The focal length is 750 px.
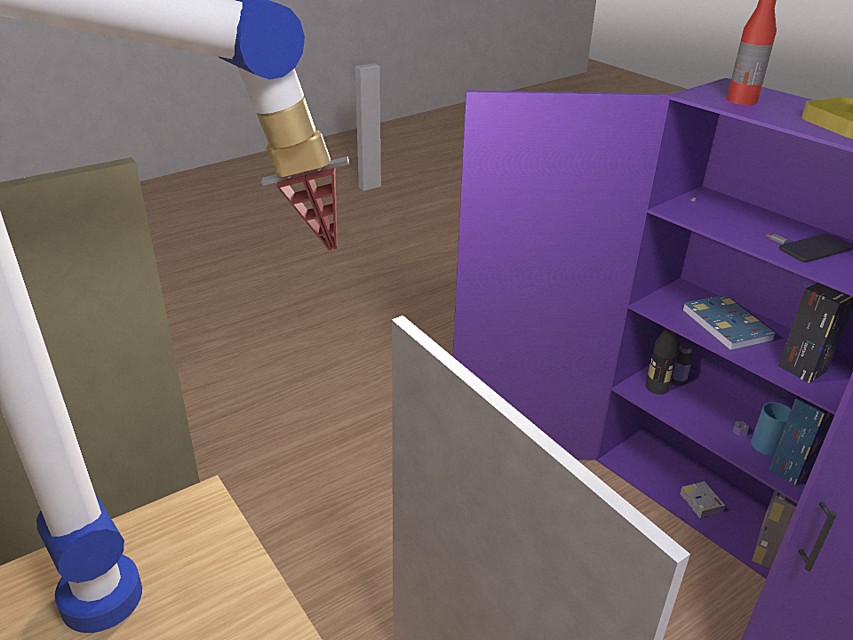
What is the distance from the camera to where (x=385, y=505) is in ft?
6.393

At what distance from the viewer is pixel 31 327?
66.9cm

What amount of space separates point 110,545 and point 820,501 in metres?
1.063

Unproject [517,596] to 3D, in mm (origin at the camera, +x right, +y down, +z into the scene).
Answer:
(130, 394, 1072)

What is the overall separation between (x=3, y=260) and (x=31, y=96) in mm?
3021

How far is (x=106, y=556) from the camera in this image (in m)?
0.814

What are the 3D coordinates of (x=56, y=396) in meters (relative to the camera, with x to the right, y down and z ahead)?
(-0.352, 0.072, 0.714)

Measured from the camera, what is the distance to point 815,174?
1586mm

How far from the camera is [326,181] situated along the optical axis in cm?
370.8

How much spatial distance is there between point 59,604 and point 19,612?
6.9cm

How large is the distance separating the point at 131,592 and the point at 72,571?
0.092 metres

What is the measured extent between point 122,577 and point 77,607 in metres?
0.054

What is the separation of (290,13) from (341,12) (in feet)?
11.650

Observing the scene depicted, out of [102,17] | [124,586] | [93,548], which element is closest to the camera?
[102,17]

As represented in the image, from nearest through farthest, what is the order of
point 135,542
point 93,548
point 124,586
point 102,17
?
point 102,17 → point 93,548 → point 124,586 → point 135,542

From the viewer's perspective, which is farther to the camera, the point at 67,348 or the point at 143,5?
the point at 67,348

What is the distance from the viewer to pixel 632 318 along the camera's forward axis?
6.111 ft

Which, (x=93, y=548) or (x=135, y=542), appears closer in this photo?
(x=93, y=548)

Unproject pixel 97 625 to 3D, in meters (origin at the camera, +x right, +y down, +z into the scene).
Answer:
(-0.370, 0.343, 0.844)

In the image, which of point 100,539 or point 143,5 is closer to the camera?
point 143,5

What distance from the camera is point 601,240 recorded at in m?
1.723

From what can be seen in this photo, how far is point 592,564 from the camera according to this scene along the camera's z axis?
0.896 metres

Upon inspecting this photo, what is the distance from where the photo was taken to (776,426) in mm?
1712
